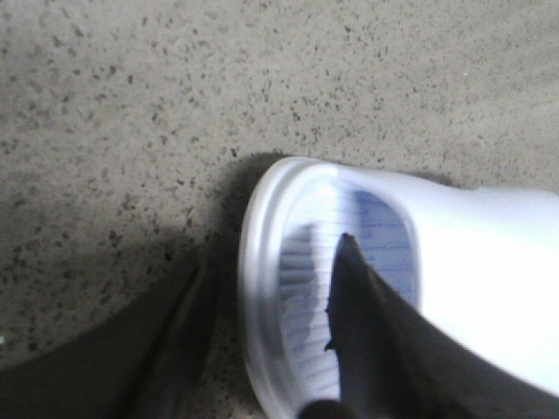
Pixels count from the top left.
> ok so the point at x=120, y=84 and the point at x=516, y=249, which one is further away from the camera in this shot
a: the point at x=516, y=249 b: the point at x=120, y=84
a: the point at x=516, y=249
> How far is the point at x=169, y=376 from me, looking through this camera?
a: 28.6 cm b: 8.1 cm c: 15.2 cm
b: 8.1 cm
> Is the separation between the point at x=445, y=269 and the camera under 30 cm?
a: Yes b: No
a: Yes
> Which sits in front relative to the camera, the point at x=452, y=334 or the point at x=303, y=122?
a: the point at x=303, y=122 b: the point at x=452, y=334
b: the point at x=452, y=334
